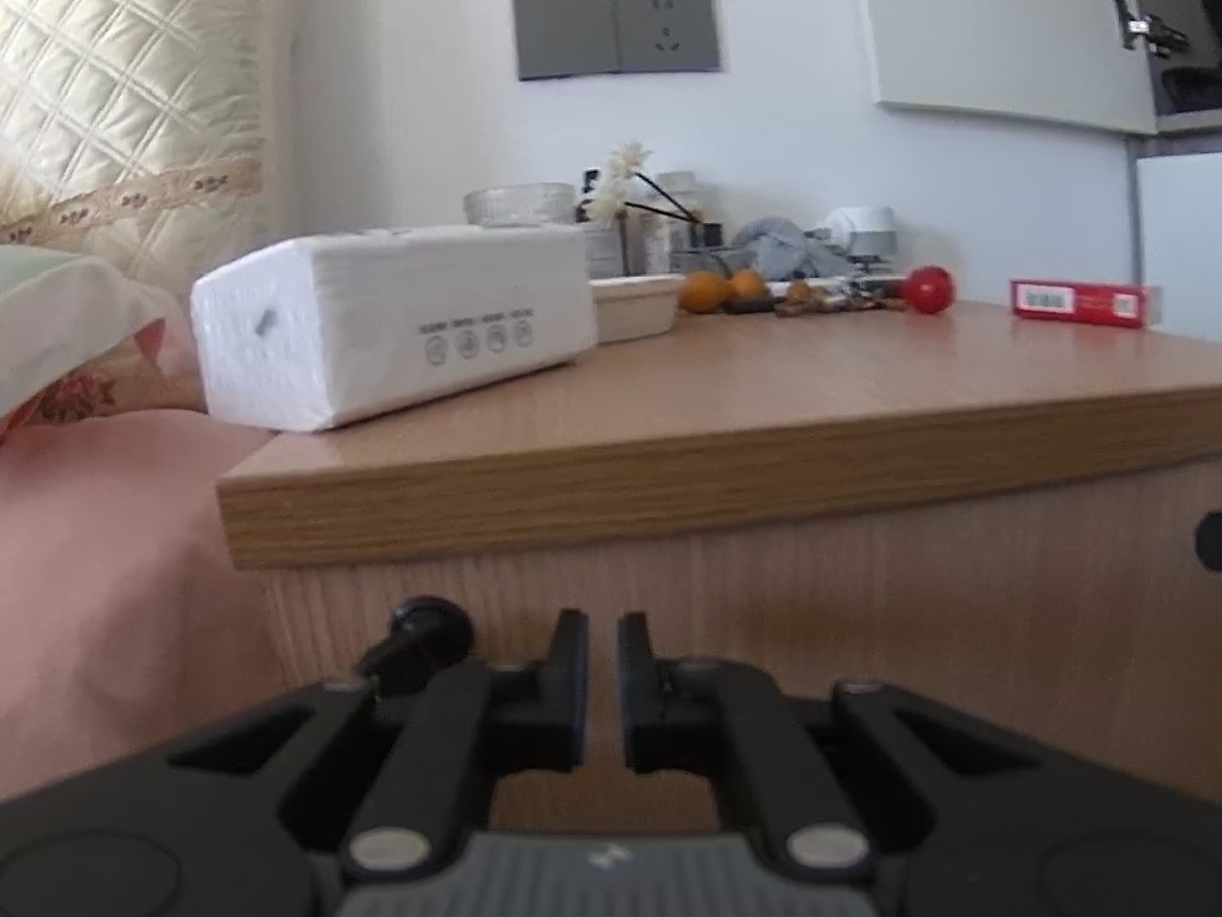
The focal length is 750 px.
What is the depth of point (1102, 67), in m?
0.575
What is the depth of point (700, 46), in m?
0.573
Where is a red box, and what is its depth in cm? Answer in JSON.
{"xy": [1083, 303], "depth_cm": 34.5}
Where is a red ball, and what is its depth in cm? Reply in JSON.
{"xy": [931, 289], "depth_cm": 41.4}
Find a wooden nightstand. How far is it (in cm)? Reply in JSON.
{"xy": [822, 411], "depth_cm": 18.7}
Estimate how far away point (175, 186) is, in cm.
42.8
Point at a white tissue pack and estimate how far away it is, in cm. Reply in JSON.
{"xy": [395, 324], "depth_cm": 22.3}
